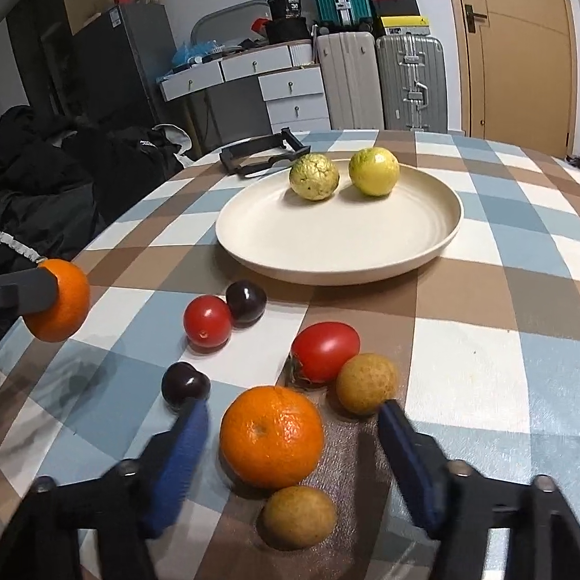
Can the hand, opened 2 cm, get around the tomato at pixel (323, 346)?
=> No.
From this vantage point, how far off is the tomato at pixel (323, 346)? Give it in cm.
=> 14.2
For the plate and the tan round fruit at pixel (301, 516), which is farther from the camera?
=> plate
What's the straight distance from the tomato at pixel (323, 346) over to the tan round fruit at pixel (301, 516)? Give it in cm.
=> 7.4
